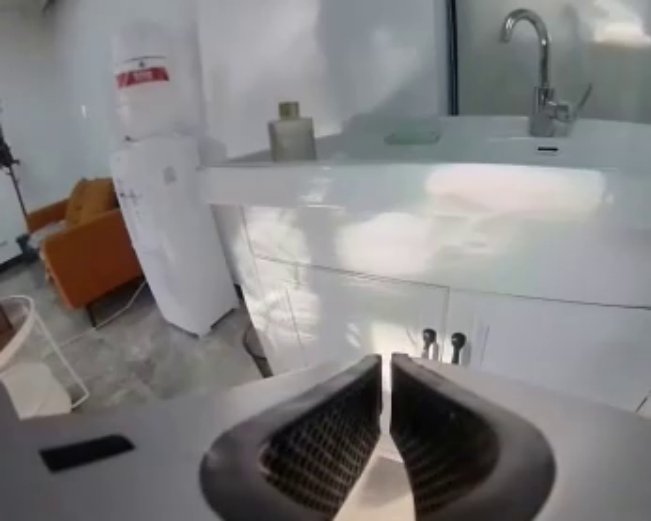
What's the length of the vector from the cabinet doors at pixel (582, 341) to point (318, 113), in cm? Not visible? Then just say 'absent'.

Around 80.0 cm.

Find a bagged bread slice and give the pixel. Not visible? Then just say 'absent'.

absent

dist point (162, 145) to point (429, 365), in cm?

Around 118.9 cm.

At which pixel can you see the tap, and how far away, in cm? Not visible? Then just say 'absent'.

(544, 119), 40.9 cm

